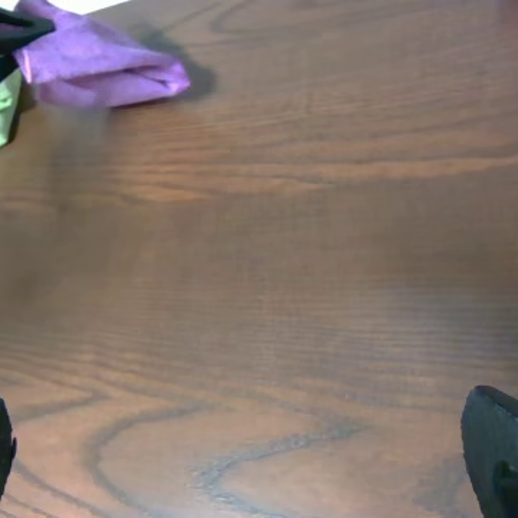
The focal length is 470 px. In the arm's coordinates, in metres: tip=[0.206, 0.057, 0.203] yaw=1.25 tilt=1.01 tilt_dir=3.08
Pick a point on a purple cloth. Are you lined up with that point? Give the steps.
Purple cloth: at (88, 66)
Spot straight below the gripper: (367, 496)
Gap right in the image ≈ -0.187 m
Gap up in the image ≈ 0.348 m
Image right, in the arm's axes = (cos(yaw), sin(yaw)) = (cos(1.25), sin(1.25)) = (0.315, 0.949)
Image up, in the arm's axes = (-sin(yaw), cos(yaw)) = (-0.949, 0.315)
Move = gap right · image right + gap up · image up = -0.187 · (0.315, 0.949) + 0.348 · (-0.949, 0.315) = (-0.389, -0.068) m
Target = tip + move = (0.206, 0.057) + (-0.389, -0.068) = (-0.183, -0.011) m
Length of the move = √((-0.389)² + (-0.068)²) = 0.395 m
Lined up (within 0.02 m)? 0.395 ≥ 0.02, so no
